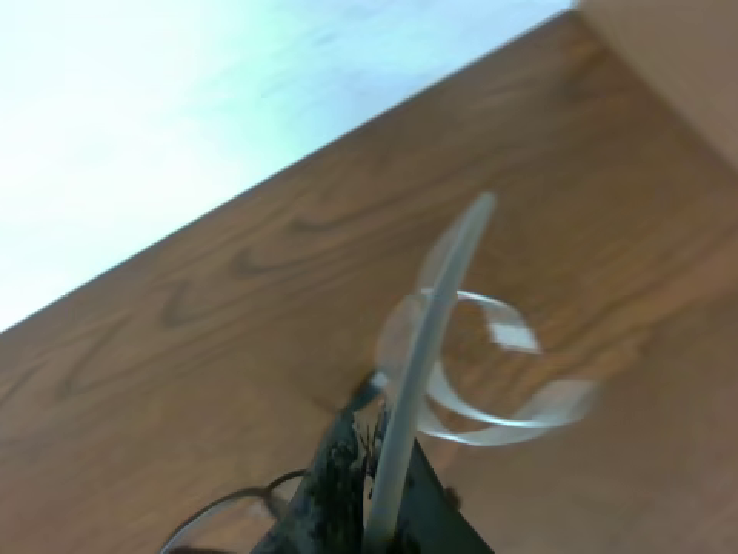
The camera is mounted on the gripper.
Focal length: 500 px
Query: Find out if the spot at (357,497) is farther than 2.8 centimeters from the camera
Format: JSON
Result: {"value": true}
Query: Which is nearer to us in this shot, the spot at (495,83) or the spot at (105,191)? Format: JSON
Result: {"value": "spot at (105,191)"}
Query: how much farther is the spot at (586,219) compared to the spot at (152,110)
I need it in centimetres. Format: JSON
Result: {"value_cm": 6.3}
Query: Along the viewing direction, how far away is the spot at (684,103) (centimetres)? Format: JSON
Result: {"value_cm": 49.2}
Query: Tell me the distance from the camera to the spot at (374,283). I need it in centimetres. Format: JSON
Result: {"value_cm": 49.9}
